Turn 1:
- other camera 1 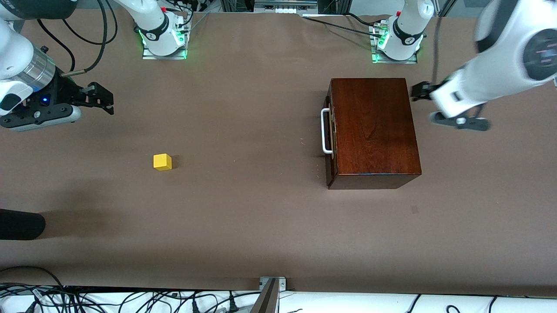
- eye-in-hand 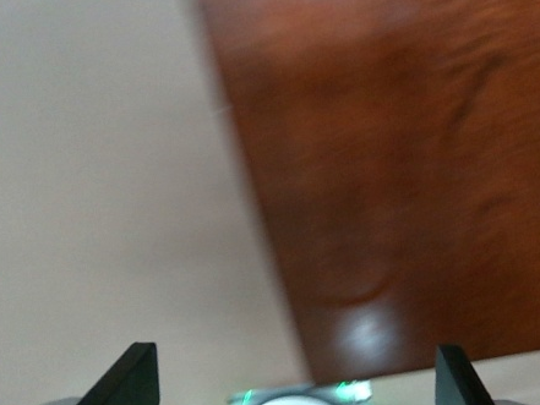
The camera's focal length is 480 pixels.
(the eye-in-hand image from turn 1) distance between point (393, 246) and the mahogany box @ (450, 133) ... 82 mm.
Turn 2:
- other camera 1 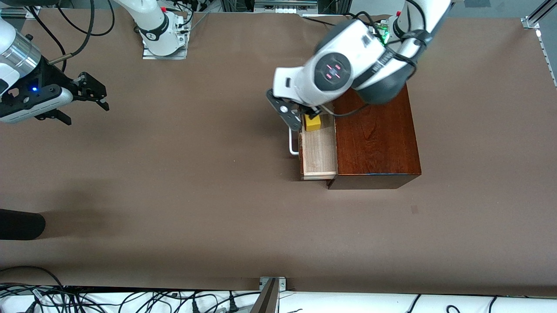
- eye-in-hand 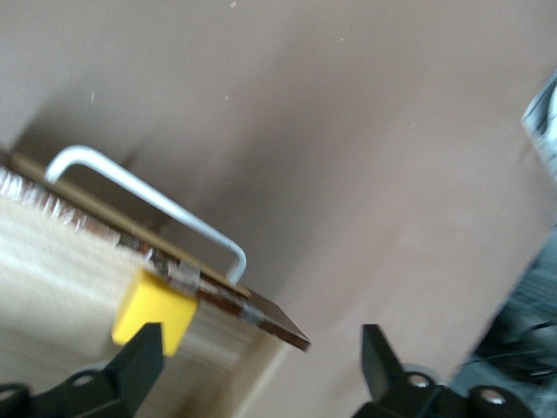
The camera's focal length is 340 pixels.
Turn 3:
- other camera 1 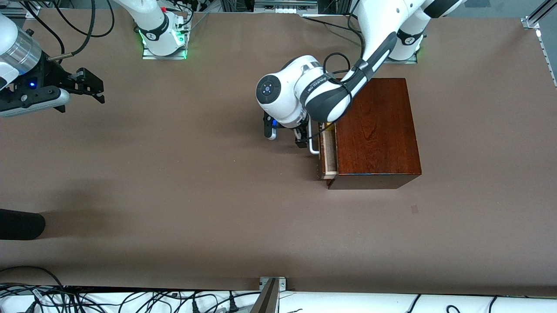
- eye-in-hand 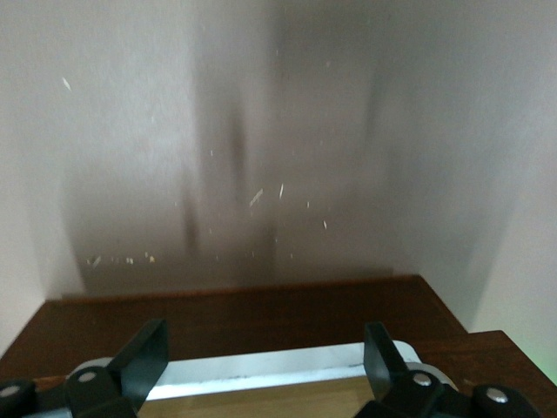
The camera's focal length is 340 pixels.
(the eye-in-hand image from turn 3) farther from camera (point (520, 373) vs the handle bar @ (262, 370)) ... Point (520, 373).
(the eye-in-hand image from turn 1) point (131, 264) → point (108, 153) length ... 140 mm.
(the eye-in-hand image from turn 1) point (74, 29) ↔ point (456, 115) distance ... 373 mm.
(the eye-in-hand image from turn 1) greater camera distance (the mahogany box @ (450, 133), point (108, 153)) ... Point (108, 153).
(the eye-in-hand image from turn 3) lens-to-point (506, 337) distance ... 248 mm.
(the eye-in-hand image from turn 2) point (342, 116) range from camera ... 473 mm.
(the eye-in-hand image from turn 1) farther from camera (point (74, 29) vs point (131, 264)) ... Point (131, 264).
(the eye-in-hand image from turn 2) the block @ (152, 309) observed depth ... 270 mm.
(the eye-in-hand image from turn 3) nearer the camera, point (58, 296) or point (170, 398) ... Point (170, 398).
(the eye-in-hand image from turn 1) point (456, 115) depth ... 263 mm.
